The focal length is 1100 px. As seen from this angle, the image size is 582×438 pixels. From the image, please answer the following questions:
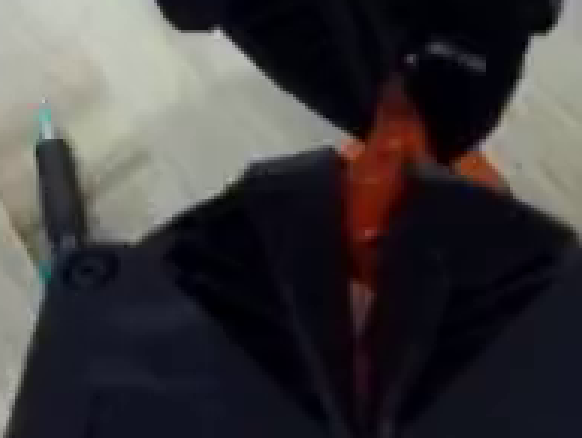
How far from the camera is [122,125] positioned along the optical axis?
0.35 metres

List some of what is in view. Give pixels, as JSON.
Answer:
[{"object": "bag", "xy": [372, 176]}]

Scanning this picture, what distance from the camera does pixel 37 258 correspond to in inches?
13.17

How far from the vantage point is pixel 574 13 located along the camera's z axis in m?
0.35

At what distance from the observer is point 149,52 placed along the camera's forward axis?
0.36 metres

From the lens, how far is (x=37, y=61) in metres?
0.37

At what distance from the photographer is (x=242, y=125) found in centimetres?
34.8
